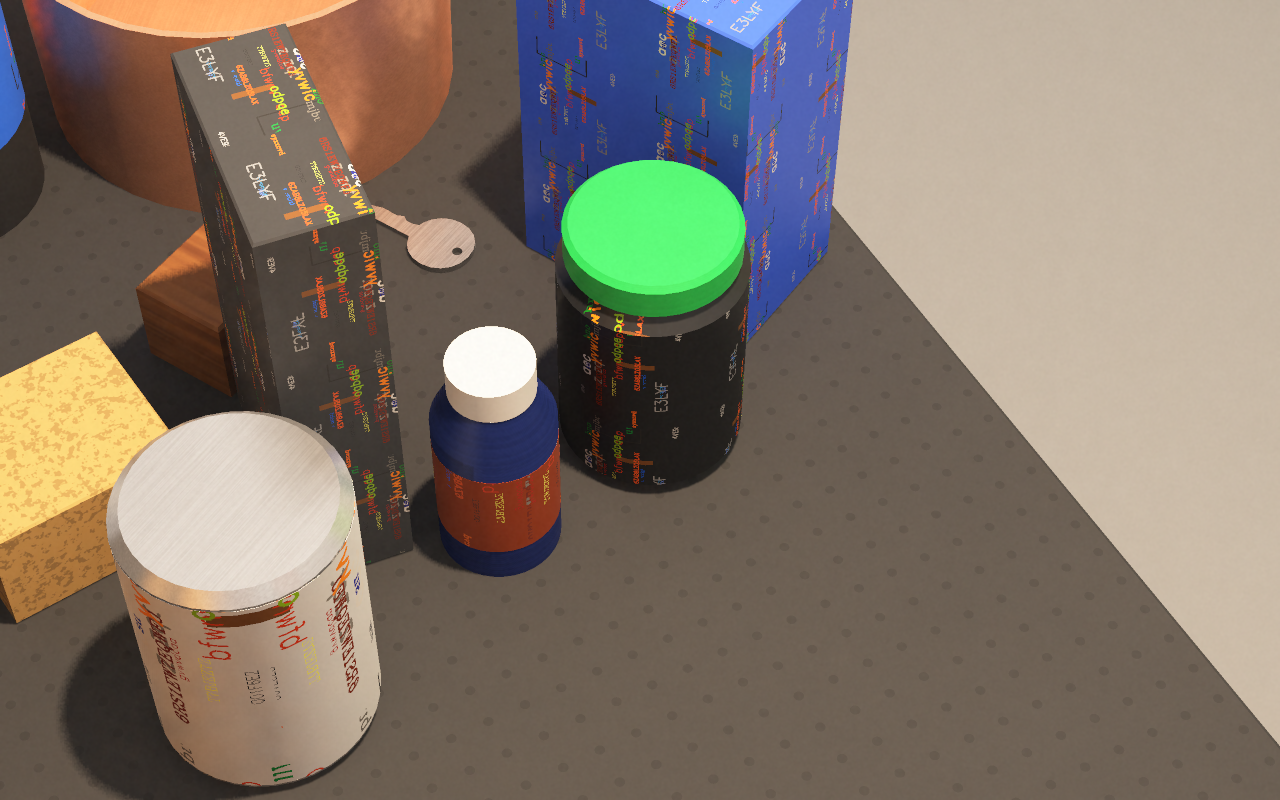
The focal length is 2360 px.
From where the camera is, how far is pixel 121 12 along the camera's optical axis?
996 millimetres

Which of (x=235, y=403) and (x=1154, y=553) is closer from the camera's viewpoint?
(x=235, y=403)

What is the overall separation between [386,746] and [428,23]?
0.296 meters

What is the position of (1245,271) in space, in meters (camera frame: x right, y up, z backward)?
(0.477, 0.101, -1.861)

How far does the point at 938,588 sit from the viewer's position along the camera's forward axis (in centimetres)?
82.0

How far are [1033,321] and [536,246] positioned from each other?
0.975 meters

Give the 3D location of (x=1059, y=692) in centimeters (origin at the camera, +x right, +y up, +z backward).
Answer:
(14.1, -9.8, -79.4)

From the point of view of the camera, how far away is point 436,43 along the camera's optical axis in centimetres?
93.5

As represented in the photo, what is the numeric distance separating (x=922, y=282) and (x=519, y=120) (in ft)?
3.048

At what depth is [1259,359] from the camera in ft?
5.920

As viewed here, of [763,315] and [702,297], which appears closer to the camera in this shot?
[702,297]

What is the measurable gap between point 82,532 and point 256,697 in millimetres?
112

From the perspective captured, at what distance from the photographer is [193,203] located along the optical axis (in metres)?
0.926

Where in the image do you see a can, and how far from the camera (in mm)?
[248, 595], 685 mm

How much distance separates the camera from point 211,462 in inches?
28.09

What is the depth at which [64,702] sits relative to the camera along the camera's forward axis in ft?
2.586

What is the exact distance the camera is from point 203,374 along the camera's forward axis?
87.0 cm

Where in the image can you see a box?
(296, 263)

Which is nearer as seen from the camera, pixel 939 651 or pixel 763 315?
pixel 939 651
